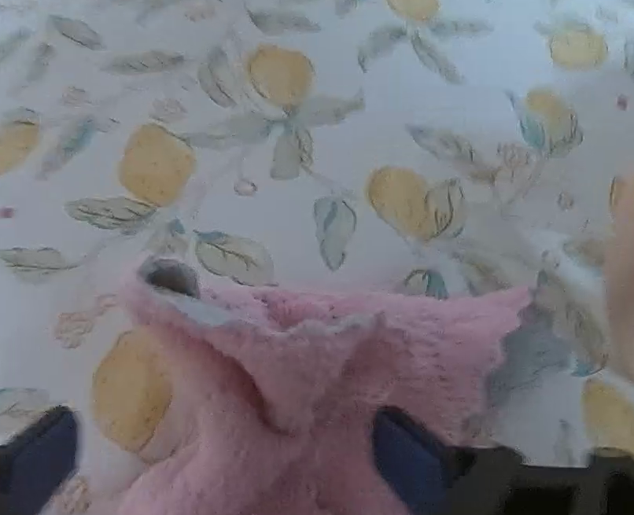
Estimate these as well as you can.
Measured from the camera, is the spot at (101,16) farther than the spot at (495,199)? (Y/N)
Y
